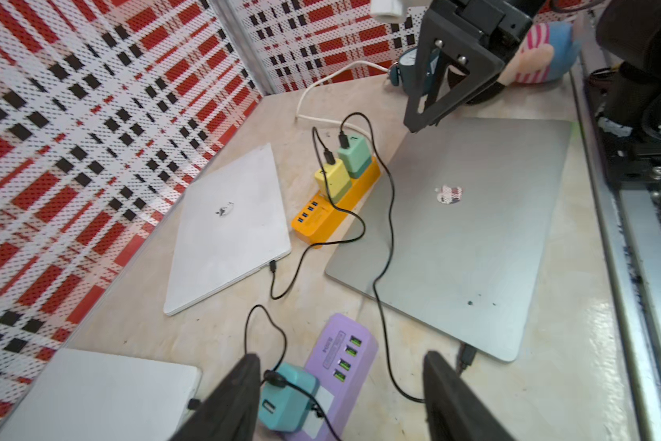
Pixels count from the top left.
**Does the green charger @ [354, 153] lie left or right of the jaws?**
Right.

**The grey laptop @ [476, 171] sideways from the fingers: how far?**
17.9 centimetres to the right.

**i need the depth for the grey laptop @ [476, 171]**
34.8 centimetres.

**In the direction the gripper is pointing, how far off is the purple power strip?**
10.7 centimetres.

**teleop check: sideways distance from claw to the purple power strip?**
0.5 centimetres to the left.

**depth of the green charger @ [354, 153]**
36.9 centimetres.

